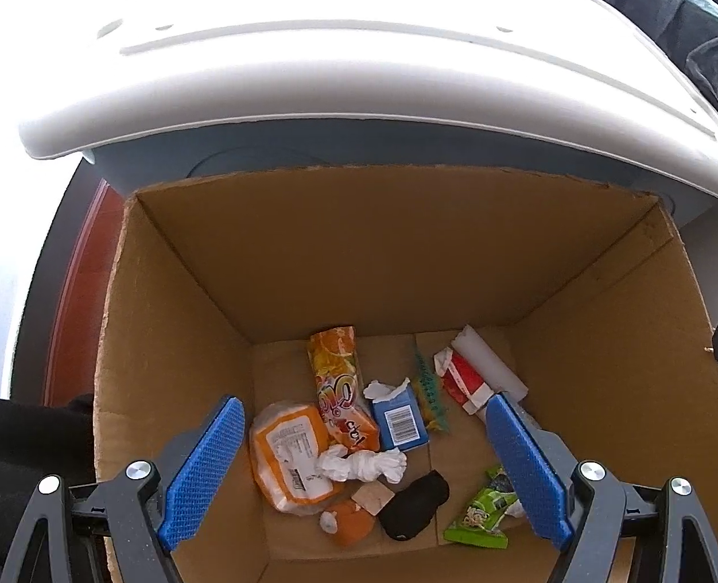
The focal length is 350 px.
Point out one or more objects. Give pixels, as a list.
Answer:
- green wrapper (479, 515)
- cardboard box (181, 349)

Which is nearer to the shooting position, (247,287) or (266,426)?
(247,287)

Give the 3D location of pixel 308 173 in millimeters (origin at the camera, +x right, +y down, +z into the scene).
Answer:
(-22, -51, 145)

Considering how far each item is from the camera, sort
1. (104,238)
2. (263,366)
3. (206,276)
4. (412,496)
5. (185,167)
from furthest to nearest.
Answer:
(104,238)
(263,366)
(412,496)
(206,276)
(185,167)

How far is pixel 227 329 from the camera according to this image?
0.914ft

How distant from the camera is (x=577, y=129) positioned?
0.408ft

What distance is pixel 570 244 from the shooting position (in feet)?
0.716

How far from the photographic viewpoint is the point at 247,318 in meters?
0.282

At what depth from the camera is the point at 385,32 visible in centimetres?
14.5

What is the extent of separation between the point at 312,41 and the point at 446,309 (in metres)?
0.239

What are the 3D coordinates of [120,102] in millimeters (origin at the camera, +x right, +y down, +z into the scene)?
(-102, -82, 110)

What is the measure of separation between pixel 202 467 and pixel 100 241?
1.865 feet

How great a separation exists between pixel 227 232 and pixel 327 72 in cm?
9.8

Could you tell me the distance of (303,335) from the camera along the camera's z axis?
33.3 cm

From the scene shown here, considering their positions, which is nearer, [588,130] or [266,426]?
[588,130]

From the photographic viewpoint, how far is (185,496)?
0.226ft

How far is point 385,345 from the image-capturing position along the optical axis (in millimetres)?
353

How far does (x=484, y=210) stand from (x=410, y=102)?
0.081m
